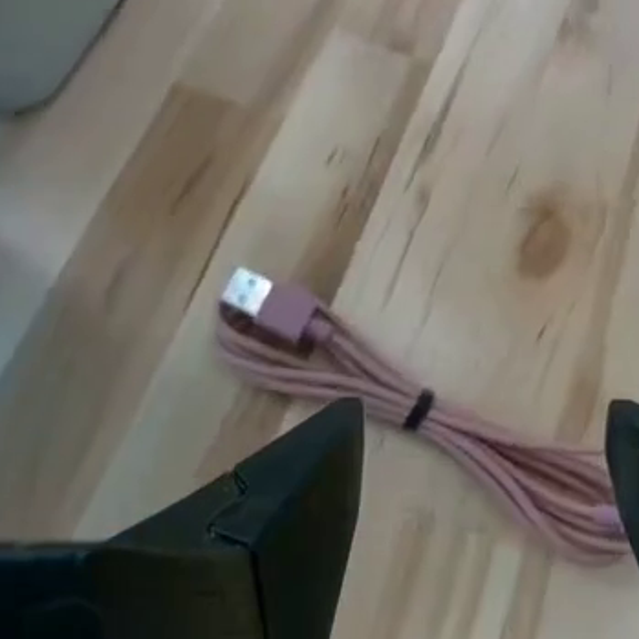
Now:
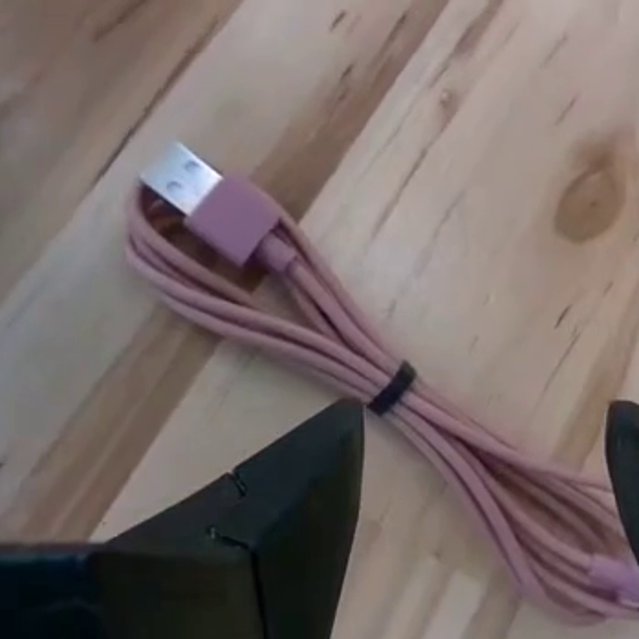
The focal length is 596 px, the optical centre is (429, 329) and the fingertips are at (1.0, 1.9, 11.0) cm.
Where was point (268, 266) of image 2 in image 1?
[314, 339]
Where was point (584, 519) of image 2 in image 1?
[588, 482]
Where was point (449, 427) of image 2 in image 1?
[468, 430]
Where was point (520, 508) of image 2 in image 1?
[535, 482]
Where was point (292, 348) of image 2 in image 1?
[339, 394]
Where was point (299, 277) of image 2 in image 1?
[337, 342]
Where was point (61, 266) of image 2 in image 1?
[174, 368]
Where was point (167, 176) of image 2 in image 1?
[237, 292]
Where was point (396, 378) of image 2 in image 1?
[419, 401]
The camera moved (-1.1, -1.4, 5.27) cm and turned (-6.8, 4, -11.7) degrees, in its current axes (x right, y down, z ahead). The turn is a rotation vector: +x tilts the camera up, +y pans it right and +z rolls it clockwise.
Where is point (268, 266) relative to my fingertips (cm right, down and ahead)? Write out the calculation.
In image 1: (314, 339)
Lens distortion: small
Corrected for the turn = (314, 339) rotated by (6.8, -4, 11.7) degrees = (277, 240)
Shift in y = 240 − 266 = -26 px
Pixels from centre = 240 − 329 = -89 px
Depth = (focal length × move down − pixels from centre × move ahead) ÷ shift = (596 × (-1.4) − (-89) × 5.27) ÷ (-26) = (-834.4 − (-469.03)) ÷ (-26) = -365.37 ÷ (-26) = 14.1 cm
Right of the camera = (x − centre x) × depth ÷ focal length = (268 − 429) × 14.1 ÷ 596 = -3.8 cm
Down from the camera = (y − centre y) × depth ÷ focal length = (266 − 329) × 14.1 ÷ 596 = -1.5 cm
Offset = (right, down, depth) − fingertips = (-3.8, -1.5, 14.1) − (1.0, 1.9, 11.0) = (-4.8, -3.4, 3.1) cm
Would the fingertips close on that exact spot? no
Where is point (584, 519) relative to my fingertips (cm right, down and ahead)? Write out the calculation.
In image 1: (588, 482)
Lens distortion: small
Corrected for the turn = (588, 482) rotated by (6.8, -4, 11.7) degrees = (515, 431)
Shift in y = 431 − 519 = -88 px
Pixels from centre = 431 − 329 = 102 px
Depth = (focal length × move down − pixels from centre × move ahead) ÷ shift = (596 × (-1.4) − 102 × 5.27) ÷ (-88) = (-834.4 − 537.54) ÷ (-88) = -1371.94 ÷ (-88) = 15.6 cm
Right of the camera = (x − centre x) × depth ÷ focal length = (584 − 429) × 15.6 ÷ 596 = 4.1 cm
Down from the camera = (y − centre y) × depth ÷ focal length = (519 − 329) × 15.6 ÷ 596 = 5.0 cm
Offset = (right, down, depth) − fingertips = (4.1, 5.0, 15.6) − (1.0, 1.9, 11.0) = (3.1, 3.1, 4.6) cm
Would the fingertips close on that exact spot? no
